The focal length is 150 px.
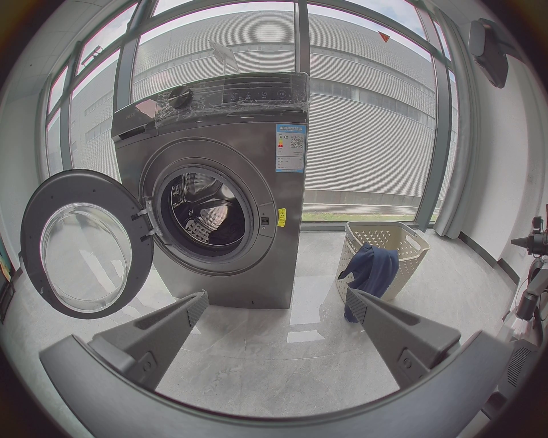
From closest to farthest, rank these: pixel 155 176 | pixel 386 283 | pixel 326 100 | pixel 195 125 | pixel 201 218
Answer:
pixel 195 125 < pixel 155 176 < pixel 386 283 < pixel 201 218 < pixel 326 100

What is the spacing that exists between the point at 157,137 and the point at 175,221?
0.299 metres

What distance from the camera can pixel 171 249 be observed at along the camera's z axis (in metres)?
0.474

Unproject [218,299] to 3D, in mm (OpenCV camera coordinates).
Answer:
(-245, 361, 583)

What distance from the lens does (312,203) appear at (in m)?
1.244

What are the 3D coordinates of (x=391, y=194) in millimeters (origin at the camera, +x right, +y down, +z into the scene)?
(1155, -236, 1209)

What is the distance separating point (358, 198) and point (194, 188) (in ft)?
4.223

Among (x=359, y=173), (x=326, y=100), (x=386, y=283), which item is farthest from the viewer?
(x=359, y=173)

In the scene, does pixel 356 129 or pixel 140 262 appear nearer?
pixel 140 262

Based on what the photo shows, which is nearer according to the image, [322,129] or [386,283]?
[386,283]

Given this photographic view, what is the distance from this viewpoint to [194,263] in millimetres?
495

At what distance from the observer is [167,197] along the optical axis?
1.391 feet

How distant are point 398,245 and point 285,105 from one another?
2.813 feet

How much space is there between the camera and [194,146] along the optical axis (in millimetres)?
317

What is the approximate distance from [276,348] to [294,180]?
607mm

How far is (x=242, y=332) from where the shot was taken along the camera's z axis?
516 mm

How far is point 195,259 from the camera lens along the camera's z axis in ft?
1.586

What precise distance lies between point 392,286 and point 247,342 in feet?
2.239

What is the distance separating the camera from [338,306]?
62.0cm

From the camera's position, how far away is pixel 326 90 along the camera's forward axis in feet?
2.746

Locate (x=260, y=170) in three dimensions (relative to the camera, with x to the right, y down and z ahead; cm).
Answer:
(-3.1, -11.3, 34.3)

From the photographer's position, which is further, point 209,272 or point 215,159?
point 209,272

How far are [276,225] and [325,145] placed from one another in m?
0.936
